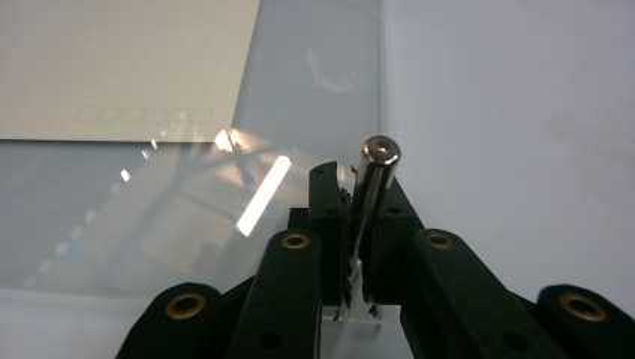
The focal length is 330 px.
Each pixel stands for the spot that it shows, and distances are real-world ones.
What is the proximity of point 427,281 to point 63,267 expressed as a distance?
124 millimetres

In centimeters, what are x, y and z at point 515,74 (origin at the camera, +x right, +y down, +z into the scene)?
(10.8, -5.8, 17.6)

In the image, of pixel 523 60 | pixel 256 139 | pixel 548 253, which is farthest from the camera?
pixel 523 60

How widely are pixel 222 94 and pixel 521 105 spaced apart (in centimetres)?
15.1

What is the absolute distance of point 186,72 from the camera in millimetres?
173

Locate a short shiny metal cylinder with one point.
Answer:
(372, 186)

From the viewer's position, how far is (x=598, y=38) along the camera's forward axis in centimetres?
19.5

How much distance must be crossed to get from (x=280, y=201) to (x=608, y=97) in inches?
6.94

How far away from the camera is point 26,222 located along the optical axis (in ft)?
0.41

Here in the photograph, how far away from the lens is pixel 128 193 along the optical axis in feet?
0.43

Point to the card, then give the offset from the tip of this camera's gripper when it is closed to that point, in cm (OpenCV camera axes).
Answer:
(119, 68), offset (-11.7, -6.8, 6.2)

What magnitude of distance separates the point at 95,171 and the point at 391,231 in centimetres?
12.9

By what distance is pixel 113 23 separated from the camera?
0.20 meters

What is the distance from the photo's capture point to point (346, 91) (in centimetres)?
16.7

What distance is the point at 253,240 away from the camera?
12.4 cm

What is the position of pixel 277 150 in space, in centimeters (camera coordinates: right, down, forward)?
(-1.8, -1.3, 14.7)

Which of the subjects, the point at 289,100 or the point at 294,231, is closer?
the point at 294,231

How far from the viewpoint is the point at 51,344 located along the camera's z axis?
102mm

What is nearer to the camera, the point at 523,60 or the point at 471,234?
the point at 471,234

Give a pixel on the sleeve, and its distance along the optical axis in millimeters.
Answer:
[186,195], 133 millimeters
